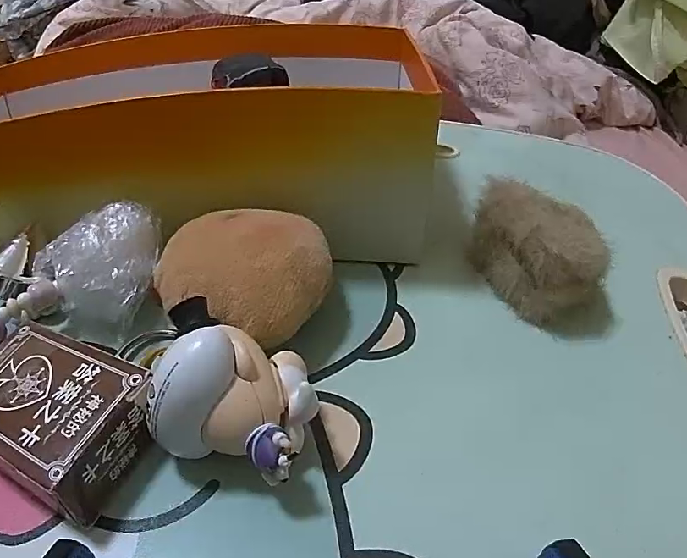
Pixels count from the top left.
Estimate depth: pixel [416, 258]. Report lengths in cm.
I'd estimate 19 centimeters.

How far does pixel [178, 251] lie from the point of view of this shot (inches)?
Pixel [178, 251] sits about 6 inches away.

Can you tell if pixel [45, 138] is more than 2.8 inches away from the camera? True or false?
True.

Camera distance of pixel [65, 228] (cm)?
Looks like 18 centimeters.

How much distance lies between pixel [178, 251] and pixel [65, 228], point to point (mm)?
About 65 millimeters apart.

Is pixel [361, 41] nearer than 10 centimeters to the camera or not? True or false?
False.

